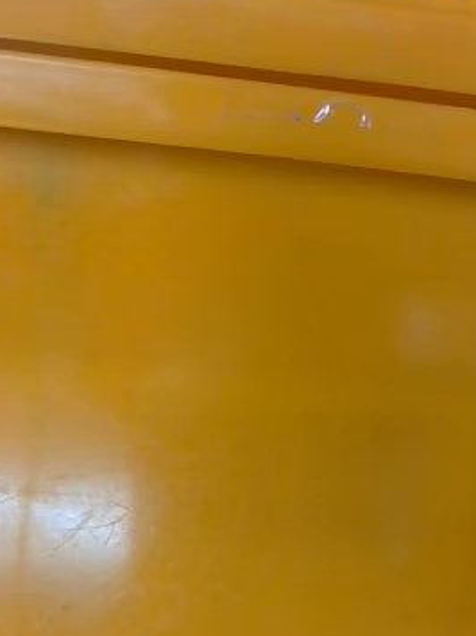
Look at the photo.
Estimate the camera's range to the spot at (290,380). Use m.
0.248 m
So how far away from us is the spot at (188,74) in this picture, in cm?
14.9 cm
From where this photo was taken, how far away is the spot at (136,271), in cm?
23.0 cm
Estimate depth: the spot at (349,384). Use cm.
25.0 cm
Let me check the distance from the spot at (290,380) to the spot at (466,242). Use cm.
7.5 cm
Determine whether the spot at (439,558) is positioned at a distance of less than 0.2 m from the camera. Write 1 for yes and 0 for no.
0
